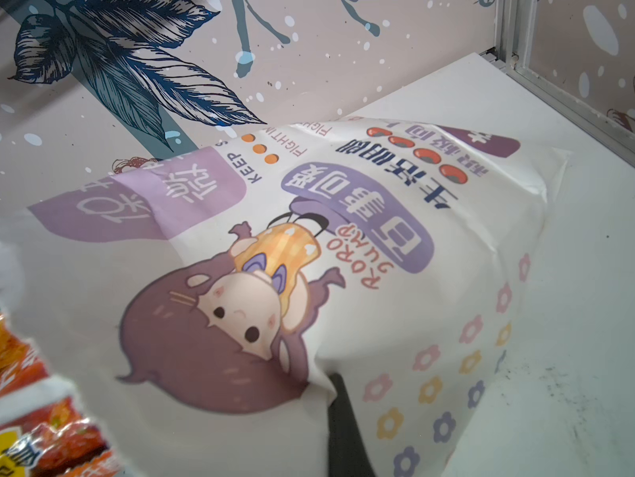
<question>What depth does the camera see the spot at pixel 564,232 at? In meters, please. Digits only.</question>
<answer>0.233</answer>
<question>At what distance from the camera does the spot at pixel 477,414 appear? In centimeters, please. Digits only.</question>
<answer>19.4</answer>
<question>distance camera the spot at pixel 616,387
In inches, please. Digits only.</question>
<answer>6.7</answer>
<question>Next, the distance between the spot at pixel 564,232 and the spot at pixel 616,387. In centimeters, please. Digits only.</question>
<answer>11.8</answer>
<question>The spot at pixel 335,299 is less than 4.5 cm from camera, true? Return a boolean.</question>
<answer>False</answer>
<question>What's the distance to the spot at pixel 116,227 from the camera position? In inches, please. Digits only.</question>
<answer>4.8</answer>
